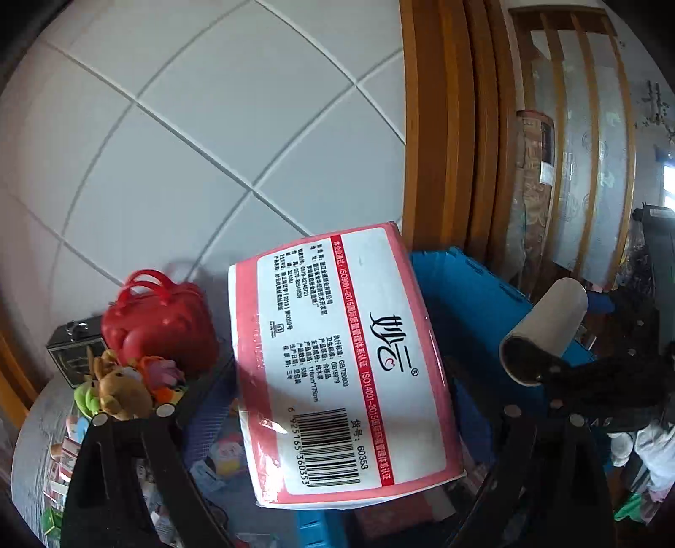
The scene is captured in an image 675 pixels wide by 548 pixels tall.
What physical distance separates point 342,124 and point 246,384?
0.687 m

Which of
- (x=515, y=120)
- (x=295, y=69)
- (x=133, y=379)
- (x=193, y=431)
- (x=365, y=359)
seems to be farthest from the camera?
(x=515, y=120)

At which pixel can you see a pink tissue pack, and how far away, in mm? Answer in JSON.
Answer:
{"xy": [342, 363], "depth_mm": 94}

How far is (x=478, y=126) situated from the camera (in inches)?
24.05

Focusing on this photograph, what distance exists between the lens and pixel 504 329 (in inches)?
15.61

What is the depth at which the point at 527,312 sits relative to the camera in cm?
34.4

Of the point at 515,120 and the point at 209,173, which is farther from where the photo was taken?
the point at 515,120

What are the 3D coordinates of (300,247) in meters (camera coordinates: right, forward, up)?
(-0.017, 0.116, 0.017)

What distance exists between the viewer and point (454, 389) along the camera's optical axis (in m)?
0.087

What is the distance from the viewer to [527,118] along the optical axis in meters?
0.694

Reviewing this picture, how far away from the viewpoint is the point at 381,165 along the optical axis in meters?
0.690

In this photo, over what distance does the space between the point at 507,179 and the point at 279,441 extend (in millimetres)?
1008

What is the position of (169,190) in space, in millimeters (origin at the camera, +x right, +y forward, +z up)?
(-400, 501, 226)

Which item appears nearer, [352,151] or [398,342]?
[398,342]

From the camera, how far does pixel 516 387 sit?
13.86 inches

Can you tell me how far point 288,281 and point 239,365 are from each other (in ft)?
0.136

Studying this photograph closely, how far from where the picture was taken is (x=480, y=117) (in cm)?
59.2

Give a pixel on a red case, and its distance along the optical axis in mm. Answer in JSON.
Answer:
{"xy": [158, 323], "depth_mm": 469}

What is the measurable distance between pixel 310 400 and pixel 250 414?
0.026 metres
